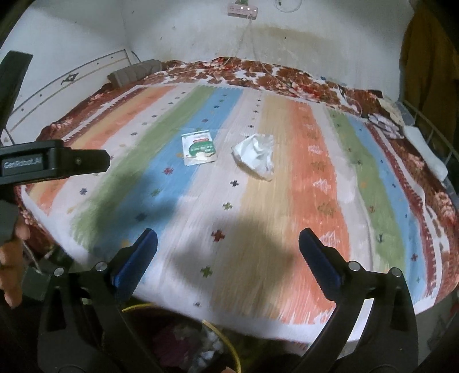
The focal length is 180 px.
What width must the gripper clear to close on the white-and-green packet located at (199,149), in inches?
approximately 2.8 in
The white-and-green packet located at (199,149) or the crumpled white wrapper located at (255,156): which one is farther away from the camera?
the white-and-green packet
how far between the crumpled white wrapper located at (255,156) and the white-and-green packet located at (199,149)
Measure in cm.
approximately 12.8 cm
